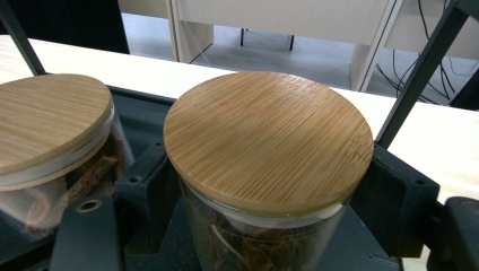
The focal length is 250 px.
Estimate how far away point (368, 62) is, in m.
1.369
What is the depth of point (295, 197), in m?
0.052
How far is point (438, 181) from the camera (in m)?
0.211
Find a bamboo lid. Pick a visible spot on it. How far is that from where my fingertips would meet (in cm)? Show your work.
Where the fingertips would meet: at (258, 154), depth ≈ 11.2 cm
Bamboo lid: at (268, 137), depth ≈ 6.4 cm
Ahead = object depth - fingertip depth = 6.4 - 11.2 = -4.8 cm
Right of the fingertips ≈ -0.1 cm
Down from the fingertips ≈ -0.8 cm
Distance = √(ahead² + right² + down²) = √((-4.8)² + (-0.1)² + (-0.8)²) = 4.9 cm
